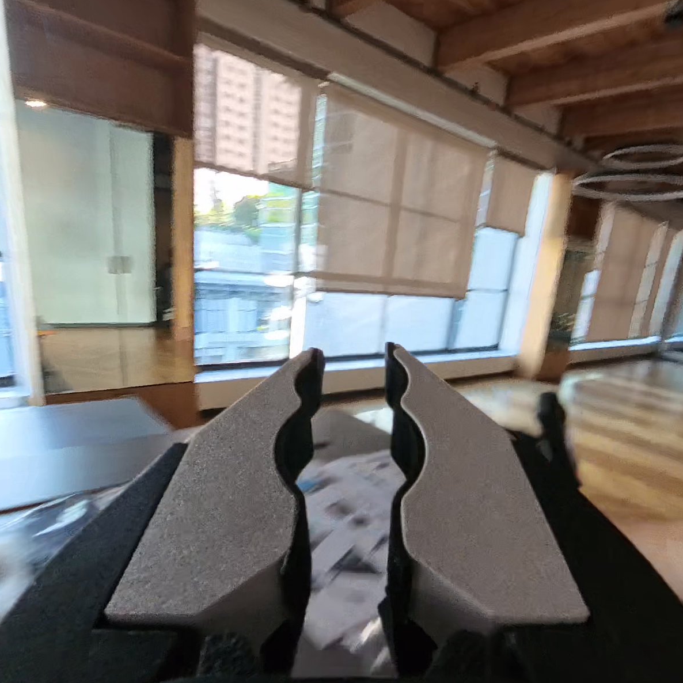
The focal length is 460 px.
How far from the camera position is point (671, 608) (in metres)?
0.058

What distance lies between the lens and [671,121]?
5072mm

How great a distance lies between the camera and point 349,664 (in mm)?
346

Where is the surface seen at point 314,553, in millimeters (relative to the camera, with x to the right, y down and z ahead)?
(-28, 236, 482)

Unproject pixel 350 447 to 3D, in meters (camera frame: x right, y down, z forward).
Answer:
(0.018, 0.194, 0.797)

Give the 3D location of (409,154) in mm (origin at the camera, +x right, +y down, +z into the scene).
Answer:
(687, -1764, 4753)

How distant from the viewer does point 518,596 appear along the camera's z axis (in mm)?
61

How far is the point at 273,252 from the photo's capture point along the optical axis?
424.8 cm

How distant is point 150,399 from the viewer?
312.2 cm

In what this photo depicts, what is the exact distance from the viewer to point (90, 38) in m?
2.814

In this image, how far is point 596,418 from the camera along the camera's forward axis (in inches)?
188.56

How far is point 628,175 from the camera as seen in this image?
370.3cm
